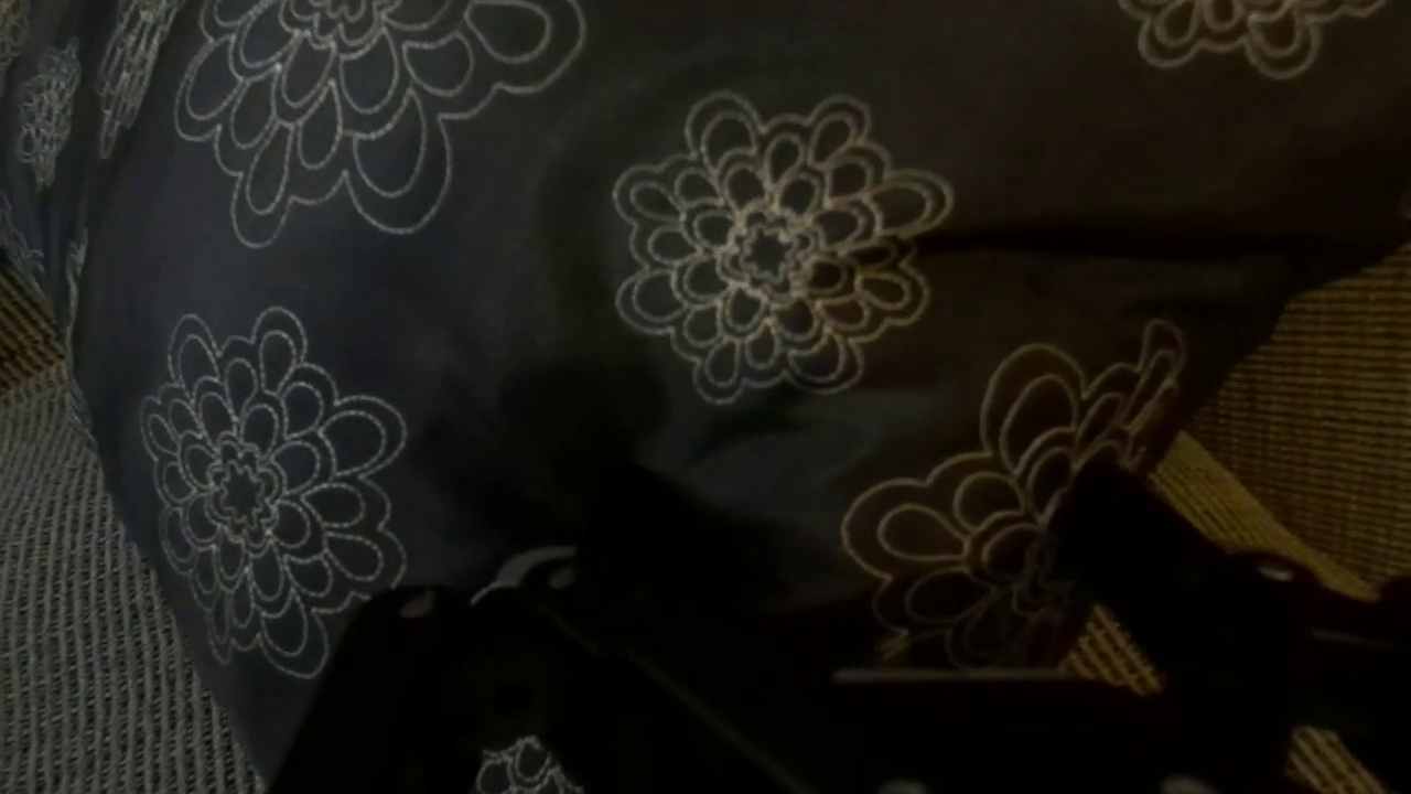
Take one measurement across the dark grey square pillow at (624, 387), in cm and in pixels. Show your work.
Actual span ≈ 25.4 cm
Endpoints: (79, 387), (1215, 387)
Span in the image = 1215 − 79 = 1136 px
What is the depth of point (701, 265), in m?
0.13
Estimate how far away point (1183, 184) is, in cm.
12.5
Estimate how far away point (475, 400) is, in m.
0.14
